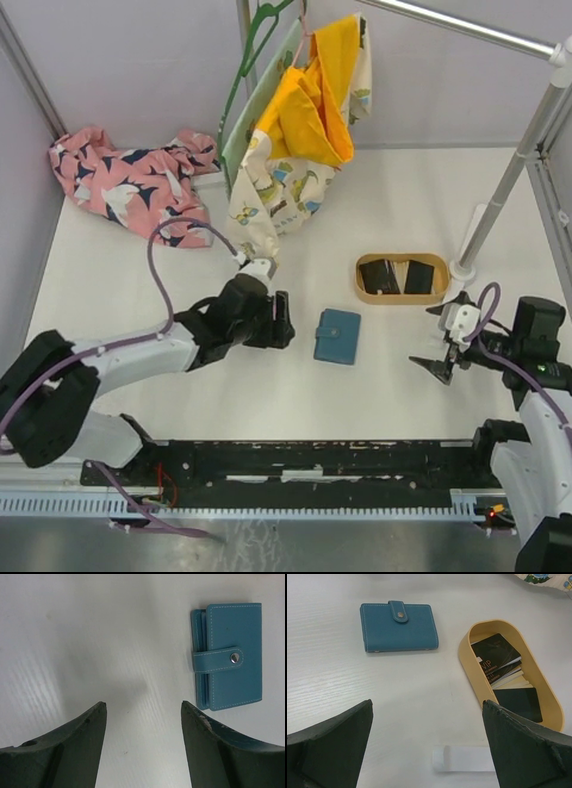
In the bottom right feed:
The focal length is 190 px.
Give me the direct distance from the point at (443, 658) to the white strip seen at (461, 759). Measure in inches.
5.7
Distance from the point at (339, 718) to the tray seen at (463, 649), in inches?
8.5
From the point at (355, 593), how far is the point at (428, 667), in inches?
6.3
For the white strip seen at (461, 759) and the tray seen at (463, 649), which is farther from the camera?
tray
